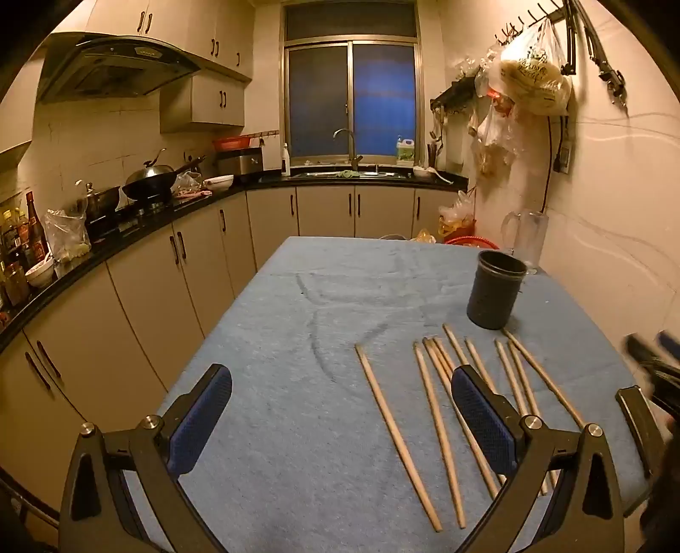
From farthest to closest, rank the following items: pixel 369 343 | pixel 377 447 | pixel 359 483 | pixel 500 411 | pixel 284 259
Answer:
pixel 284 259
pixel 369 343
pixel 377 447
pixel 359 483
pixel 500 411

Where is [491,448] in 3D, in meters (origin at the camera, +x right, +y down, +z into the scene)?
(0.053, 0.054, 0.067)

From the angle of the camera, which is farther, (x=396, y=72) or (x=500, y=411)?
(x=396, y=72)

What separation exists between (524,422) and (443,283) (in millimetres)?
429

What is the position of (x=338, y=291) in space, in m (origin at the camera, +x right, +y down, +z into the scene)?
(-0.002, -0.001, 0.442)

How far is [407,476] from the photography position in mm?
175

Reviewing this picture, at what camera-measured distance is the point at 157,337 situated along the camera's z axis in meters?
0.862

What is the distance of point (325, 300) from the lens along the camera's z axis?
41.7cm

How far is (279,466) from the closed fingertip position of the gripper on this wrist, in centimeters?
13.7

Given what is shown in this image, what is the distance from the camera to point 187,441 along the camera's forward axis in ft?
0.211

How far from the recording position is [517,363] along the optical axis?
0.905 feet

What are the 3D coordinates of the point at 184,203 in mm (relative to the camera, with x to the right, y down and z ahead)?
(-757, -430, 1061)

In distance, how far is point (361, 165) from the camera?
72.60 inches

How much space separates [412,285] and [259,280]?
0.926 ft

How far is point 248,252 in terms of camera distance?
1.694 meters

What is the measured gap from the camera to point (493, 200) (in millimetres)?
1038

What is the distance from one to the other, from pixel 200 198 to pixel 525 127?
1449mm

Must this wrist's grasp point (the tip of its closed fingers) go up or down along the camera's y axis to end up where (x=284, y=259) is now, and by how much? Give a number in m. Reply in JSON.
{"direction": "up", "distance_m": 0.106}

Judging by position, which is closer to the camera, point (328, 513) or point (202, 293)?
point (328, 513)

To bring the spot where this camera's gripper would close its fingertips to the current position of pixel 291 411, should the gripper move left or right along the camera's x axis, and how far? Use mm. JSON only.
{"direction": "left", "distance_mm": 47}

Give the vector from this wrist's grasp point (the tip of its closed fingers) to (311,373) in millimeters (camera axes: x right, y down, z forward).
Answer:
(-32, 57, 155)

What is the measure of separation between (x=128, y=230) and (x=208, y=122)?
105.8 centimetres

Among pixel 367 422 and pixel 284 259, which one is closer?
pixel 367 422

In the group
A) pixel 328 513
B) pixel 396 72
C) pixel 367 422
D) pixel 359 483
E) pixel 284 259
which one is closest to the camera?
pixel 328 513

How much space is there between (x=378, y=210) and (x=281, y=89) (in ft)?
4.425

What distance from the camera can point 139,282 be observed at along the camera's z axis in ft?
2.472

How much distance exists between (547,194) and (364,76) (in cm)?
176.9
